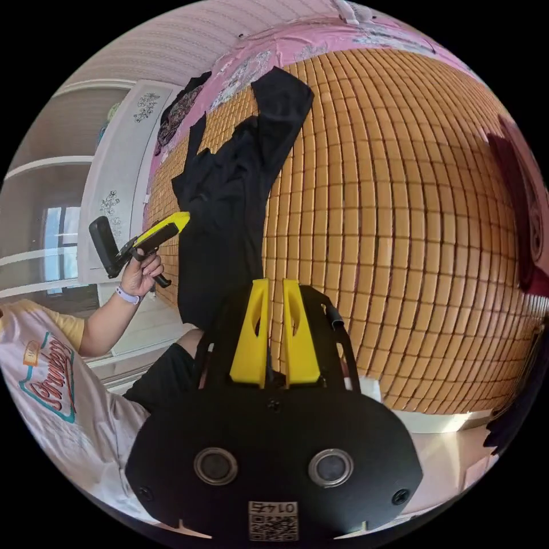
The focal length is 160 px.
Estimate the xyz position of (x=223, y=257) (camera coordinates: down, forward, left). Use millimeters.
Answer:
(-49, 345, 111)

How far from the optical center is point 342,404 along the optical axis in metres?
0.042

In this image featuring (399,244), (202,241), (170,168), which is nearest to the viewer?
(399,244)

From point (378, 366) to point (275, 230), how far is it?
0.287 m

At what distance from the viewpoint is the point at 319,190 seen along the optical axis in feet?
0.731

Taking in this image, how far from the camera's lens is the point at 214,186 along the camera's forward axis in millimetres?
350

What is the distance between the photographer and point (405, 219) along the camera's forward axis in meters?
0.159

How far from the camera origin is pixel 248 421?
0.039 metres

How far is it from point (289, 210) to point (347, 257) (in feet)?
0.416

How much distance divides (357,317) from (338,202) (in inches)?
6.81

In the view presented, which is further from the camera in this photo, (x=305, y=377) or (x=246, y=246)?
(x=246, y=246)

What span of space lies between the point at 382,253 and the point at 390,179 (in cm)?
10.7

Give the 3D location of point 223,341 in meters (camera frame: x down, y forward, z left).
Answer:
(0.030, 0.071, 0.024)

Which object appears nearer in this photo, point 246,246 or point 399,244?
point 399,244

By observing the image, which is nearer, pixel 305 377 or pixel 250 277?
pixel 305 377

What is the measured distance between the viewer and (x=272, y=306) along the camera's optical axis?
0.298 m

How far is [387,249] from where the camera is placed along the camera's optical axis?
17.9 cm

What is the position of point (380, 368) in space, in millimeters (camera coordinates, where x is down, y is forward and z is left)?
(139, 192, -167)

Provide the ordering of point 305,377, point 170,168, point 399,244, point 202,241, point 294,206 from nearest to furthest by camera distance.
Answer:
point 305,377 < point 399,244 < point 294,206 < point 202,241 < point 170,168

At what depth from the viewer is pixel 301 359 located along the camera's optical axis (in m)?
0.063

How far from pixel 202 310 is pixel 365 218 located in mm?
447

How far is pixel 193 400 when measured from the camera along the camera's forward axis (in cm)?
4.3

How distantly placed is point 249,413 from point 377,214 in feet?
0.801
